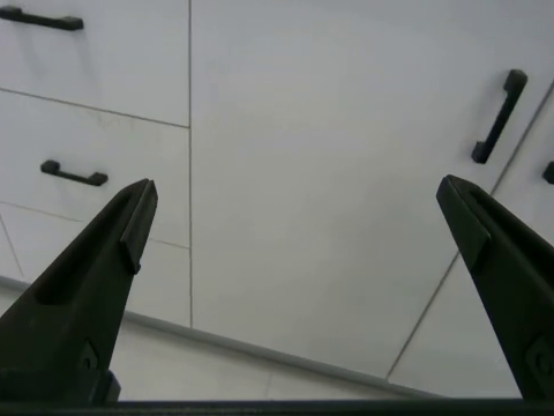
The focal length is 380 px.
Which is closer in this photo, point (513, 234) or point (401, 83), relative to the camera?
point (513, 234)

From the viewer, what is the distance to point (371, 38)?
38.8cm

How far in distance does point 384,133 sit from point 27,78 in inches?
18.35

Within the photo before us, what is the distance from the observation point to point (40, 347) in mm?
69

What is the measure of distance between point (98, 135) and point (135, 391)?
1.587ft

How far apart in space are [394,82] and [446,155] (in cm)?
10.8

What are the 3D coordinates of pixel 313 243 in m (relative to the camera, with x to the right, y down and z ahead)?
(0.053, 0.051, 0.548)

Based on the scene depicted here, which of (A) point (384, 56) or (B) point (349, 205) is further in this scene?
(B) point (349, 205)

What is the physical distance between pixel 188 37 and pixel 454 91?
0.294 metres

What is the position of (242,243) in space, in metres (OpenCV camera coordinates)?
(-0.050, 0.053, 0.572)

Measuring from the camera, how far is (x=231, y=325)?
0.685 metres

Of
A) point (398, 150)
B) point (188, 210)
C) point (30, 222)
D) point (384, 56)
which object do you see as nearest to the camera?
point (384, 56)

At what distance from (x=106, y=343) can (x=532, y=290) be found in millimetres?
101

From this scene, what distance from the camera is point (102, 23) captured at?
435 millimetres

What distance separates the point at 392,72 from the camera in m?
0.403

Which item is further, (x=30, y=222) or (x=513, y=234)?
(x=30, y=222)

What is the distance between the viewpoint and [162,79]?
455 mm

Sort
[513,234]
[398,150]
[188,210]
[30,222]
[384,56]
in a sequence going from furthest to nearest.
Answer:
1. [30,222]
2. [188,210]
3. [398,150]
4. [384,56]
5. [513,234]

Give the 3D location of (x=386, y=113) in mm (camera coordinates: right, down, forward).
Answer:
(123, -106, 428)

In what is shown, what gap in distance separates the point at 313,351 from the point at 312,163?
381mm

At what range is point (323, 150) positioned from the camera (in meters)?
0.466

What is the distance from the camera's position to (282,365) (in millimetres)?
779

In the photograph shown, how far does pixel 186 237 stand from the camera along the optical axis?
588mm
